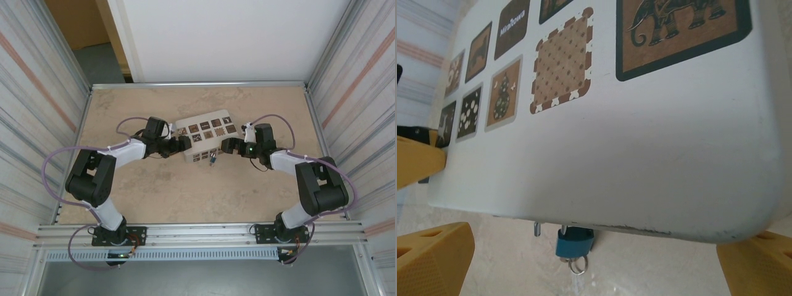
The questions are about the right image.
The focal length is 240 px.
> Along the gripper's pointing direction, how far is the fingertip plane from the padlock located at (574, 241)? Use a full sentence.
Moving straight along its axis, the tool tip reaches the level of the padlock located at (574, 241) after 50 millimeters.
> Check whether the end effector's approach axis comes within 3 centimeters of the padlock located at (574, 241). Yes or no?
no
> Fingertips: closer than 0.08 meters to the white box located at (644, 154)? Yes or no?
yes
